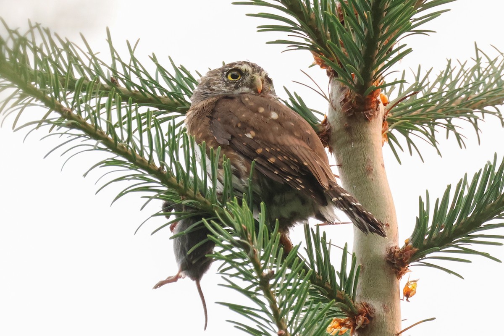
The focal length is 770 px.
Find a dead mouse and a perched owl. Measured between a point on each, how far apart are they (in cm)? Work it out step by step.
Dead mouse: pixel (185, 245), depth ≈ 47.5 cm
Perched owl: pixel (271, 148), depth ≈ 52.6 cm
Difference in the image plane ≈ 8.2 cm
Depth difference = 52.6 - 47.5 = 5.1 cm
Straight-line distance = √(difference in the image plane² + depth difference²) = √(8.2² + 5.1²) = 9.7 cm
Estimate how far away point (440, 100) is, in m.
0.517
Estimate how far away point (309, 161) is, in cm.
50.1
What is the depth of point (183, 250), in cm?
47.8
